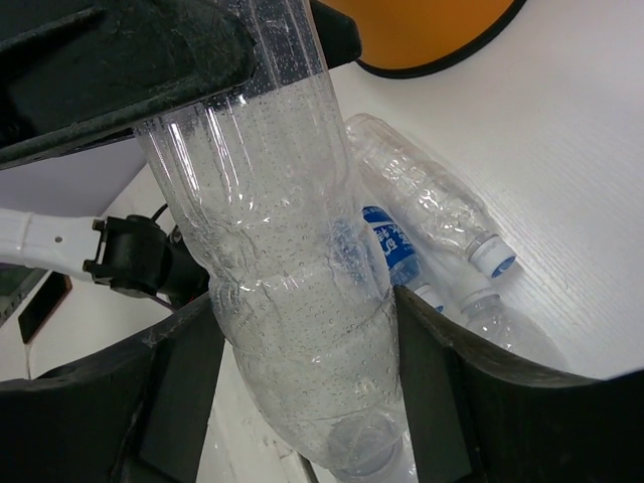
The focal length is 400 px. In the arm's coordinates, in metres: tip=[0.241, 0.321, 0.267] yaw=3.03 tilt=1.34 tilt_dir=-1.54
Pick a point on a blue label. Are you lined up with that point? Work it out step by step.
Blue label: at (394, 242)
Going straight down, the gripper lands at: (310, 295)
Error right in the picture ≈ -0.032 m (as if seen from straight overhead; perspective puts the point's pixel right of the landing spot)
Error up in the picture ≈ 0.098 m
Picture right, in the arm's axes = (cos(yaw), sin(yaw)) = (cos(3.03), sin(3.03)) = (-0.994, 0.111)
Picture up, in the arm's axes = (-sin(yaw), cos(yaw)) = (-0.111, -0.994)
Move = error right * picture right + error up * picture up = -0.032 * (-0.994, 0.111) + 0.098 * (-0.111, -0.994) = (0.021, -0.101) m
Goal = tip + move = (0.241, 0.321) + (0.021, -0.101) = (0.262, 0.220) m
Length of the move = sqrt(0.021^2 + (-0.101)^2) = 0.103 m
Lined up (within 0.02 m)? 0.103 >= 0.02, so no
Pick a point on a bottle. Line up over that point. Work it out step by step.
Bottle: at (426, 198)
Going straight down, the gripper lands at: (310, 295)
Error right in the picture ≈ -0.006 m (as if seen from straight overhead; perspective puts the point's pixel right of the landing spot)
Error up in the picture ≈ 0.144 m
Picture right, in the arm's axes = (cos(yaw), sin(yaw)) = (cos(3.03), sin(3.03)) = (-0.994, 0.111)
Picture up, in the arm's axes = (-sin(yaw), cos(yaw)) = (-0.111, -0.994)
Move = error right * picture right + error up * picture up = -0.006 * (-0.994, 0.111) + 0.144 * (-0.111, -0.994) = (-0.010, -0.144) m
Goal = tip + move = (0.241, 0.321) + (-0.010, -0.144) = (0.231, 0.177) m
Length of the move = sqrt((-0.010)^2 + (-0.144)^2) = 0.144 m
Lined up to begin with (within 0.02 m)? 0.144 >= 0.02, so no
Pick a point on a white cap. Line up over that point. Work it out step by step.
White cap: at (493, 257)
Going straight down, the gripper lands at: (310, 295)
Error right in the picture ≈ 0.041 m
Error up in the picture ≈ 0.074 m
Picture right, in the arm's axes = (cos(yaw), sin(yaw)) = (cos(3.03), sin(3.03)) = (-0.994, 0.111)
Picture up, in the arm's axes = (-sin(yaw), cos(yaw)) = (-0.111, -0.994)
Move = error right * picture right + error up * picture up = 0.041 * (-0.994, 0.111) + 0.074 * (-0.111, -0.994) = (-0.049, -0.069) m
Goal = tip + move = (0.241, 0.321) + (-0.049, -0.069) = (0.192, 0.252) m
Length of the move = sqrt((-0.049)^2 + (-0.069)^2) = 0.085 m
Lined up to begin with (within 0.02 m)? 0.085 >= 0.02, so no
